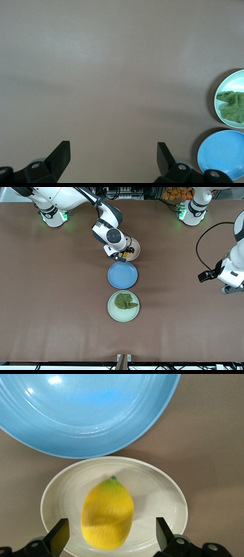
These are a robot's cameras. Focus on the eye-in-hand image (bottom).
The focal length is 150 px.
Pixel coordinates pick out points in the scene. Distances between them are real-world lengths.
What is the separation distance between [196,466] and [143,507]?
90mm

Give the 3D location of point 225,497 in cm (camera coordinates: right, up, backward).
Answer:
(14.5, -4.5, -20.7)

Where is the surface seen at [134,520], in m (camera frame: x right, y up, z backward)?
(0.018, -0.082, -0.221)

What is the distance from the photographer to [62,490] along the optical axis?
19.5 cm

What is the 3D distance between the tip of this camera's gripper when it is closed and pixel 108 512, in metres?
0.010

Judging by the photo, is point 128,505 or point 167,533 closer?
point 167,533

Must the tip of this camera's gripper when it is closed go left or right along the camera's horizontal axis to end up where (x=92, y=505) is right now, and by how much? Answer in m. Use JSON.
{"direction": "left", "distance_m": 0.024}

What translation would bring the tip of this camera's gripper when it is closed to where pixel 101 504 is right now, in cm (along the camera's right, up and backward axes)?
(-1.3, 1.7, -0.1)

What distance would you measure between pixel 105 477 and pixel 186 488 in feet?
0.365

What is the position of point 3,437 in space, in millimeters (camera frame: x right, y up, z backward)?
(-144, 34, -177)

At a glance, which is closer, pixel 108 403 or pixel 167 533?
pixel 167 533

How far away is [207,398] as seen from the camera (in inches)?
5.99

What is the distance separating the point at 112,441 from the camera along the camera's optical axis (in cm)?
15.6

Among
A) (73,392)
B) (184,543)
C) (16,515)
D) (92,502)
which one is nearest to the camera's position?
(184,543)

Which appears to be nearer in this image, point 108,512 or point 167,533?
point 167,533

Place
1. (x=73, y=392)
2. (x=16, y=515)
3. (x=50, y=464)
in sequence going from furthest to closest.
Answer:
(x=16, y=515) → (x=50, y=464) → (x=73, y=392)

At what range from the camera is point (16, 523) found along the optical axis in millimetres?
243

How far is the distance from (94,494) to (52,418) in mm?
95

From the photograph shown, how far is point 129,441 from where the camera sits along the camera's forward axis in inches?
5.83

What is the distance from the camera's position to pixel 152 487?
7.54 inches

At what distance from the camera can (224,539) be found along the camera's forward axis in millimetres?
243

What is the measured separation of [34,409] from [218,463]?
22.0cm

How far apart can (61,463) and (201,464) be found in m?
0.180

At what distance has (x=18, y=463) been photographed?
19.1 cm

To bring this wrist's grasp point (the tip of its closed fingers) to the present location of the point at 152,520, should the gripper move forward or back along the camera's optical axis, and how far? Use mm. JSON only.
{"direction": "forward", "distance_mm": 52}

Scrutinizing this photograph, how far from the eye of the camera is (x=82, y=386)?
14.2 cm

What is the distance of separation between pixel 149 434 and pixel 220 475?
11.1 centimetres
